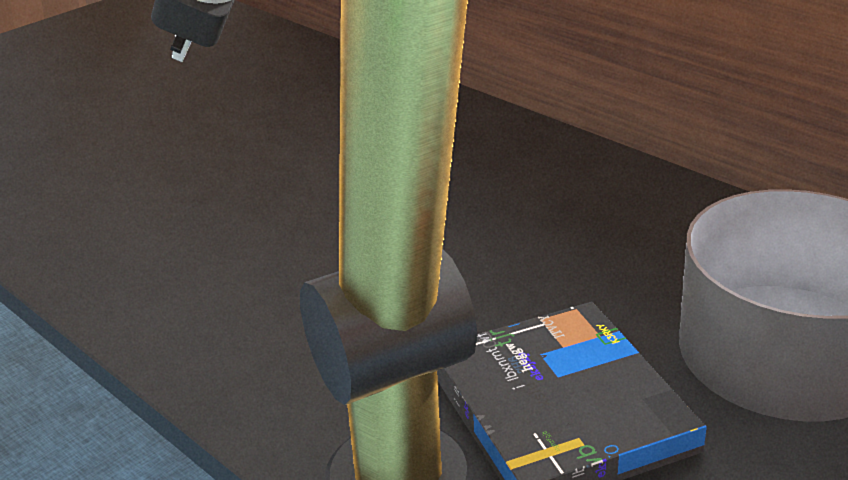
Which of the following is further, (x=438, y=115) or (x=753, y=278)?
(x=753, y=278)

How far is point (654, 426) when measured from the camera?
0.746 meters

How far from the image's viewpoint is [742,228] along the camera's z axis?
87.9 centimetres

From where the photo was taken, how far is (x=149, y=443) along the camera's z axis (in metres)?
1.747

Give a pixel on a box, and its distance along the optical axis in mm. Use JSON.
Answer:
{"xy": [569, 401], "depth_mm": 770}

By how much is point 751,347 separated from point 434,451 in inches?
9.64

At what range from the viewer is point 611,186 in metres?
1.067

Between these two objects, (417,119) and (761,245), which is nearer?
(417,119)

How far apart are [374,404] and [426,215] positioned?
146mm

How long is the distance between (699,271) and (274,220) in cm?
43.2

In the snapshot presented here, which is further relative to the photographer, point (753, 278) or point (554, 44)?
point (554, 44)

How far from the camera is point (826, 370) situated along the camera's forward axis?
75.2 cm

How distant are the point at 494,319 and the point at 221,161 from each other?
39.7 centimetres

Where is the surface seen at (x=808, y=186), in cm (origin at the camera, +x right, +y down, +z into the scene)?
(39.7, -5.5, 111.8)

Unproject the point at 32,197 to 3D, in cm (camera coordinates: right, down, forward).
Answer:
(-39.7, -4.3, 109.7)

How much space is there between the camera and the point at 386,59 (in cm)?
47.8

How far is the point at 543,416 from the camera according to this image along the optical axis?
29.87 inches

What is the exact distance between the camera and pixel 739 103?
1.135 m
